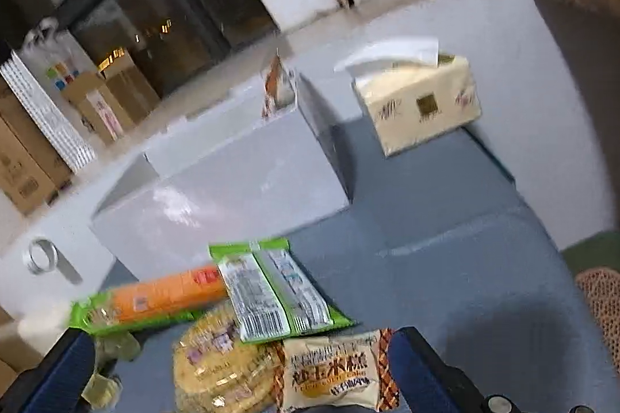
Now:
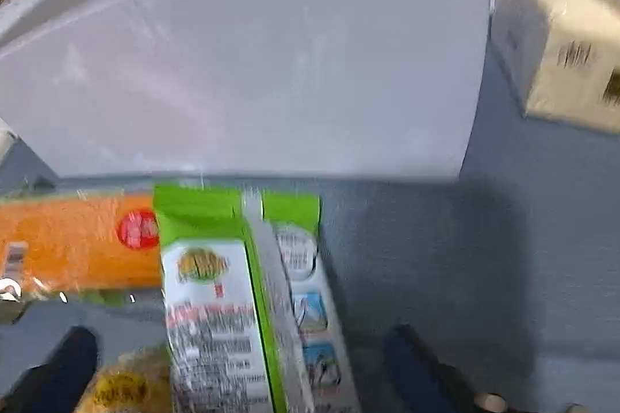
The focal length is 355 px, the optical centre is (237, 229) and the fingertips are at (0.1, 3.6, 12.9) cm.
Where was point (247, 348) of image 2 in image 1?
[259, 278]
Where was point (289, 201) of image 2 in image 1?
[271, 241]
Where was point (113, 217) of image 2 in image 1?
[190, 276]
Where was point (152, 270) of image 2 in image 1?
[215, 290]
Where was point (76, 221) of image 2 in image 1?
[171, 281]
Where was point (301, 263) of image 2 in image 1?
[278, 255]
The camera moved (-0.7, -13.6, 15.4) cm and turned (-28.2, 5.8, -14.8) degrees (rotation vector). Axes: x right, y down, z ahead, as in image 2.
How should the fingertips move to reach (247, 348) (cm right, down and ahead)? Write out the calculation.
In image 1: (259, 278)
Lens distortion: small
Corrected for the turn = (259, 278) rotated by (28.2, -5.8, 14.8) degrees = (233, 99)
Shift in y = 99 − 348 = -249 px
Pixels from centre = 99 − 229 = -130 px
Depth = (focal length × move down − pixels from centre × move ahead) / shift = (355 × (-13.6) − (-130) × 15.4) / (-249) = (-4828 − (-2002)) / (-249) = -2826 / (-249) = 11.3 cm
Right of the camera ≈ 0.3 cm
Down from the camera ≈ 4.0 cm
From the fingertips = (right, down, depth) − fingertips = (0.3, 4.0, 11.3) − (0.1, 3.6, 12.9) = (0.2, 0.4, -1.6) cm
Is that point where the fingertips would close? yes
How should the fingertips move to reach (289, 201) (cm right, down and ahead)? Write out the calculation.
In image 1: (271, 241)
Lens distortion: small
Corrected for the turn = (271, 241) rotated by (28.2, -5.8, 14.8) degrees = (256, 61)
Shift in y = 61 − 201 = -140 px
Pixels from centre = 61 − 229 = -168 px
Depth = (focal length × move down − pixels from centre × move ahead) / shift = (355 × (-13.6) − (-168) × 15.4) / (-140) = (-4828 − (-2587.2)) / (-140) = -2240.8 / (-140) = 16.0 cm
Right of the camera = (x − centre x) × depth / focal length = (289 − 237) × 16.0 / 355 = 2.3 cm
Down from the camera = (y − centre y) × depth / focal length = (201 − 229) × 16.0 / 355 = -1.3 cm
From the fingertips = (right, down, depth) − fingertips = (2.3, -1.3, 16.0) − (0.1, 3.6, 12.9) = (2.2, -4.9, 3.1) cm
Is that point where the fingertips would close? no
